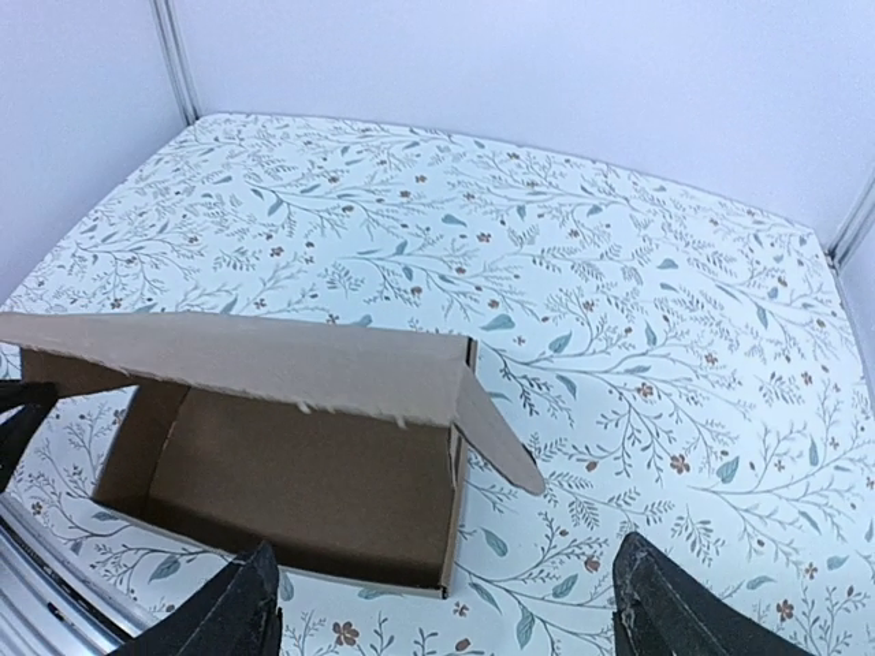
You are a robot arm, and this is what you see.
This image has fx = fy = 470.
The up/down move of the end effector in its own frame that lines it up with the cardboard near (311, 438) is 0.145m down.
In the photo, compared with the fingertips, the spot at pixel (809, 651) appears lower.
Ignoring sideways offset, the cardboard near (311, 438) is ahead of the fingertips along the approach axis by 0.226m.
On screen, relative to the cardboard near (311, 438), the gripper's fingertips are lower.
